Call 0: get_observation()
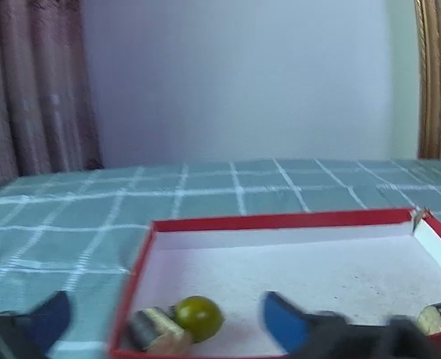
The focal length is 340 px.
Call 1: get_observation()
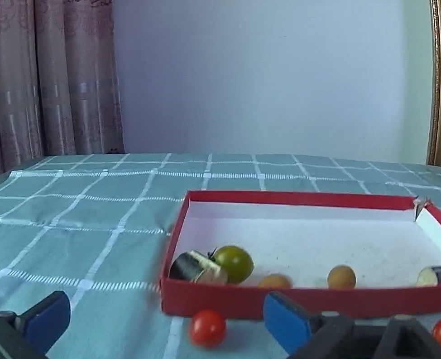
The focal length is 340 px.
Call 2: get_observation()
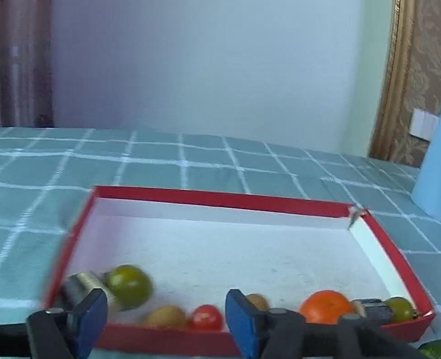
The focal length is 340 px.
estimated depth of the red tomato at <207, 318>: 21.3cm
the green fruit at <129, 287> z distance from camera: 22.6cm
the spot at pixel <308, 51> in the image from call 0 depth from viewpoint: 106.1cm
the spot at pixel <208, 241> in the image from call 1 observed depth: 35.2cm
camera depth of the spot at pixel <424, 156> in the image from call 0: 95.3cm
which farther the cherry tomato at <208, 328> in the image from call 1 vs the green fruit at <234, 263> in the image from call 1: the green fruit
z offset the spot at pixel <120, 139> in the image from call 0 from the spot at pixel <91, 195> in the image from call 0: 79.1cm
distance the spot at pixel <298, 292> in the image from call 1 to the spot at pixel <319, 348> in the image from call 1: 15.4cm
